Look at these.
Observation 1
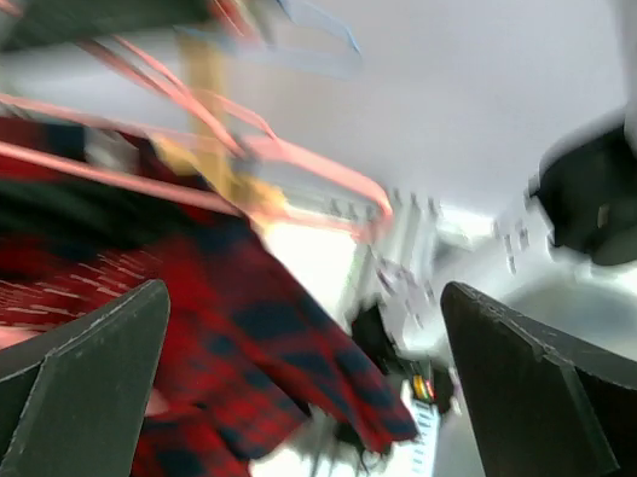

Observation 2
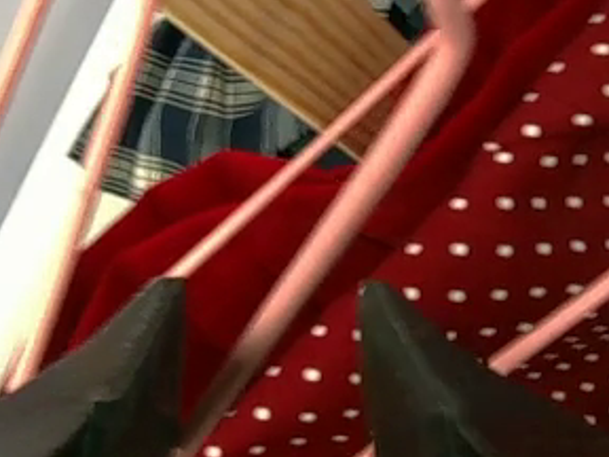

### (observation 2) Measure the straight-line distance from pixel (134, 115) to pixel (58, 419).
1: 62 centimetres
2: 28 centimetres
1

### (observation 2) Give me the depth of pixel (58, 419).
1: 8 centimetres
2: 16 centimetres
1

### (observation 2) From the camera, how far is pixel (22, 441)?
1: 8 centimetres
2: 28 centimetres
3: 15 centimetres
1

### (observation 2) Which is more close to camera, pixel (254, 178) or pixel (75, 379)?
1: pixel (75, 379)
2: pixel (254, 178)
1

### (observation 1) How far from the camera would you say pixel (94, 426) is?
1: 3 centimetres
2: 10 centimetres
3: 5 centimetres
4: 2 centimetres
2

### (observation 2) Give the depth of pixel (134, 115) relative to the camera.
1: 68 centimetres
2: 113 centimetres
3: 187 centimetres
1

